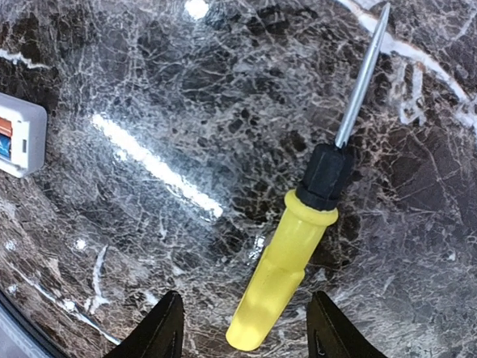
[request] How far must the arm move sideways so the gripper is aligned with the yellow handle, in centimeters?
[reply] 1.1 cm to the right
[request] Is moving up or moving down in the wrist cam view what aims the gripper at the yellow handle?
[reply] up
